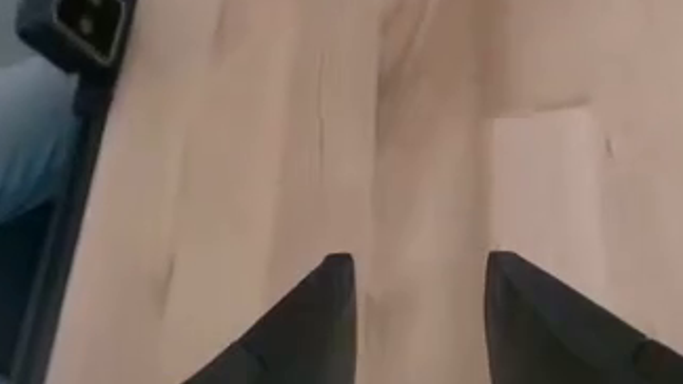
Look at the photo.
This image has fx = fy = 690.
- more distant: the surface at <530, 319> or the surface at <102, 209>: The surface at <102, 209>.
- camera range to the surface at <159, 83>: 14 in.
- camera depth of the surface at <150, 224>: 13 in.
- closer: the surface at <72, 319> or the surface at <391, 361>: The surface at <391, 361>.
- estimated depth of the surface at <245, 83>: 14 in.
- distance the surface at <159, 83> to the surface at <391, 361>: 8 in.
